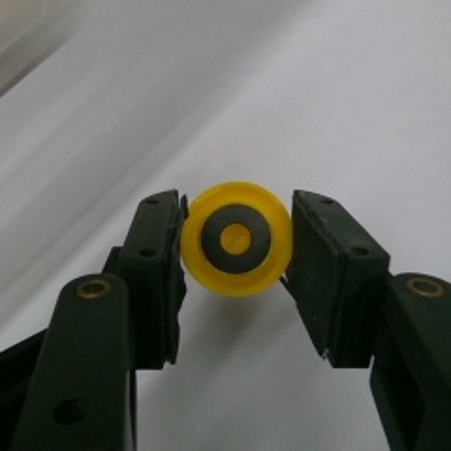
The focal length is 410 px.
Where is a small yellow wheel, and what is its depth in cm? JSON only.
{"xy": [237, 224], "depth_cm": 9.4}
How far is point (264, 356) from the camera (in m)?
0.124
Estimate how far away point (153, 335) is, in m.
0.078
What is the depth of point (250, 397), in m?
0.121
